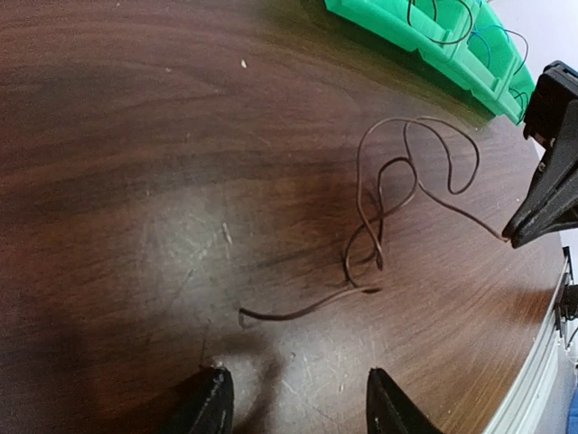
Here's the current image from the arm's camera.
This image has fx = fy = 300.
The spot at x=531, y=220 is 7.3 cm above the tabletop.
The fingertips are 1.7 cm off the tabletop.
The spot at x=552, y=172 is 8.7 cm above the tabletop.
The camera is 10.3 cm above the tabletop.
